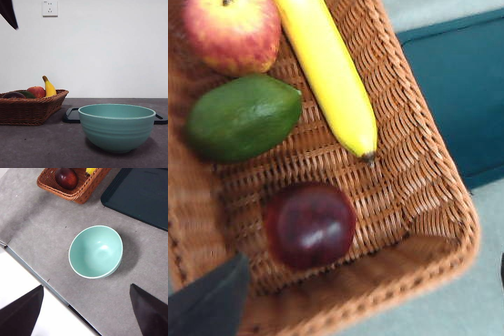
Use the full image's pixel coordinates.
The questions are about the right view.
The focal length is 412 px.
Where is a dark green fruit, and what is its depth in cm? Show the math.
Location: (242, 116)
Edge pixels: (189, 142), (300, 93)
Span in the image = √((300 - 189)² + (142 - 93)²) = 121 px
Real span ≈ 8.4 cm
Distance from the camera = focal length · real span / span in the image = 412 · 8.4 / 121 = 28.6 cm
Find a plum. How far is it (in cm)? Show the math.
Location: (310, 225)
Edge pixels: (266, 234), (355, 216)
Span in the image = √((355 - 266)² + (234 - 216)²) = 91 px
Real span ≈ 5.9 cm
Distance from the camera = focal length · real span / span in the image = 412 · 5.9 / 91 = 26.7 cm
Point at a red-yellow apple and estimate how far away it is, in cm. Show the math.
Location: (230, 22)
Edge pixels: (186, 30), (279, 17)
Span in the image = √((279 - 186)² + (30 - 17)²) = 94 px
Real span ≈ 6.5 cm
Distance from the camera = focal length · real span / span in the image = 412 · 6.5 / 94 = 28.5 cm
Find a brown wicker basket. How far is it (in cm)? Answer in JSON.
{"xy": [433, 210], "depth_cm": 30.9}
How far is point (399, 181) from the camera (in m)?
0.331
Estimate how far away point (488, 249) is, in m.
0.350
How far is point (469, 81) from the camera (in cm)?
39.6
